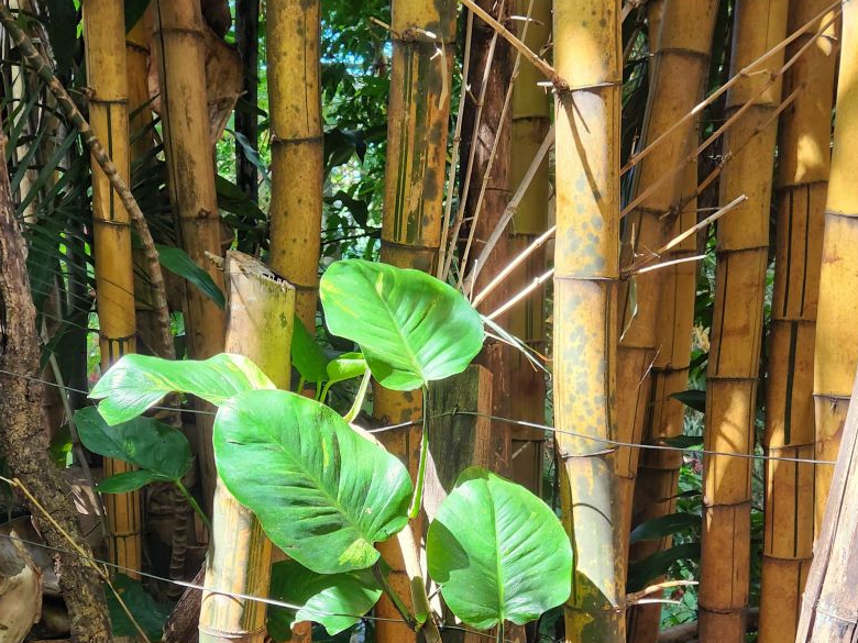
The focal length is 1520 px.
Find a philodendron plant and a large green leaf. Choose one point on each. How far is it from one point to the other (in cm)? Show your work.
Philodendron plant: pixel (366, 507), depth: about 192.3 cm
Large green leaf: pixel (309, 479), depth: about 189.2 cm
Difference in the image plane: about 7.8 cm
Depth difference = 192.3 - 189.2 = 3.1 cm
Straight-line distance = sqrt(difference in the image plane^2 + depth difference^2) = sqrt(7.8^2 + 3.1^2) = 8.4 cm
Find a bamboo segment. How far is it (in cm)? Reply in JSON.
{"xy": [233, 612], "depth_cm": 218.3}
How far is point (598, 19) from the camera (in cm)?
196.4
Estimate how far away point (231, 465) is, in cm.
185.1
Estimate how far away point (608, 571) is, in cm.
212.4
